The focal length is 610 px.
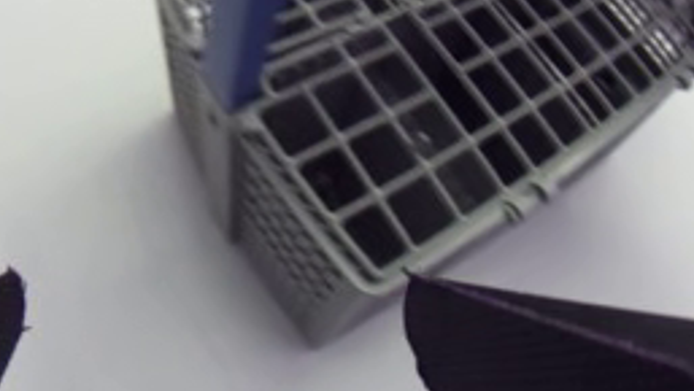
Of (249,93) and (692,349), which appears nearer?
(692,349)

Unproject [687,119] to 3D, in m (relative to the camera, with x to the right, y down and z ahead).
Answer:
(0.229, -0.042, 0.361)

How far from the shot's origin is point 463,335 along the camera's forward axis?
0.310 ft

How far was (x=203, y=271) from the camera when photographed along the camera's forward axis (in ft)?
0.89

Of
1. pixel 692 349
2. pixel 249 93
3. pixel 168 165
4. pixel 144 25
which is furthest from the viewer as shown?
pixel 144 25

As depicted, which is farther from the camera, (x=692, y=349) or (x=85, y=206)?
(x=85, y=206)

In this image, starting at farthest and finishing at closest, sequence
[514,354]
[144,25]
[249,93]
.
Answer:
[144,25]
[249,93]
[514,354]

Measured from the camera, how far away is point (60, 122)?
285mm

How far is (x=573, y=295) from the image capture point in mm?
298

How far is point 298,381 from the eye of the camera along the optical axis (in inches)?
10.16

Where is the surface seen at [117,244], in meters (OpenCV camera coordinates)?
(-0.104, 0.024, 0.267)

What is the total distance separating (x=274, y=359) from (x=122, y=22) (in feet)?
0.66

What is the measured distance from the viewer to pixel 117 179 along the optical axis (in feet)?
0.92

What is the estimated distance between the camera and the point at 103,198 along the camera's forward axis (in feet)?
0.90

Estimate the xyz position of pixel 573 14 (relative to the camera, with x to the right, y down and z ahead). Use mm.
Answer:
(88, -65, 215)

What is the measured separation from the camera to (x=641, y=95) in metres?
0.20

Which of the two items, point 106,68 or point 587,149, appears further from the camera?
point 106,68

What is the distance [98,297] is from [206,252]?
2.11 inches

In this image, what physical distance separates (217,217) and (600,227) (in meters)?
0.20

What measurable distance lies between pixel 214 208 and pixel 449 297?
199 millimetres

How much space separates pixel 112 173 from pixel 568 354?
0.836 feet

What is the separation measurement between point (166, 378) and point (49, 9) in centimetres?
22.1

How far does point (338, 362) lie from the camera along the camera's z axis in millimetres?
265
